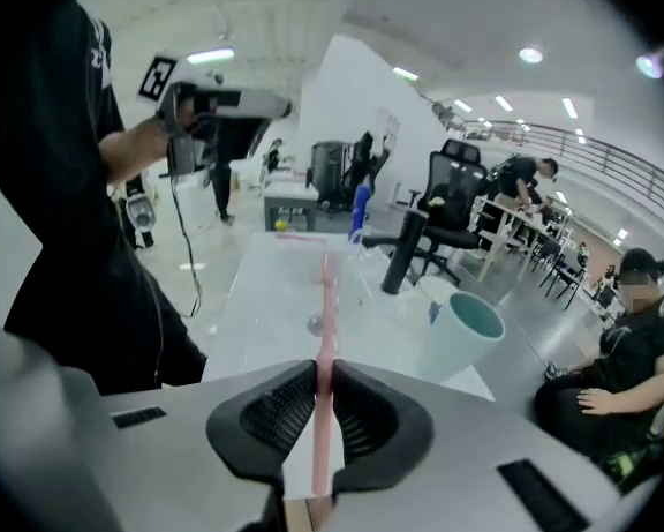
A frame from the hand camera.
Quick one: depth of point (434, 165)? About 1.32 meters
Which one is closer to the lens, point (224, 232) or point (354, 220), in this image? Point (354, 220)
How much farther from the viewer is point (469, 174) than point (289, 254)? About 0.70 meters
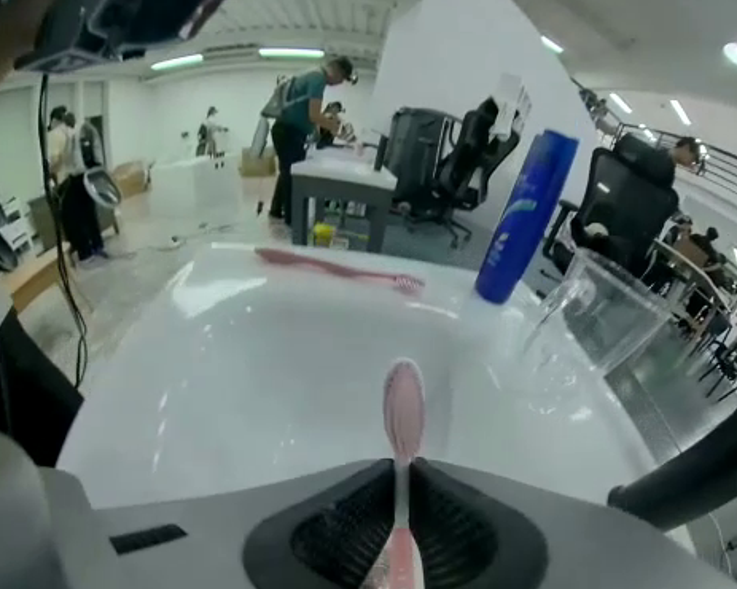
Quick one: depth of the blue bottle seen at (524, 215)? About 0.20 meters
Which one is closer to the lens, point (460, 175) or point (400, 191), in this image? Point (460, 175)
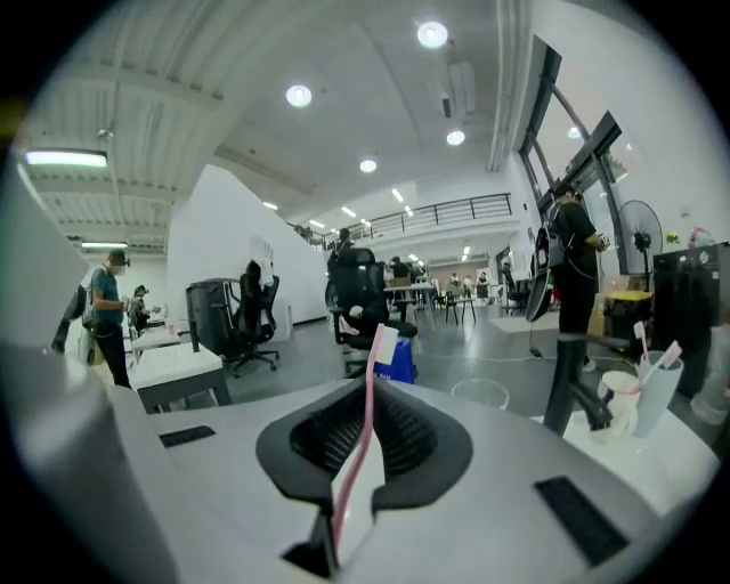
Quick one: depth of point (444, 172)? About 5.31 meters
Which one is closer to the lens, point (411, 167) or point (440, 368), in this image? Point (440, 368)
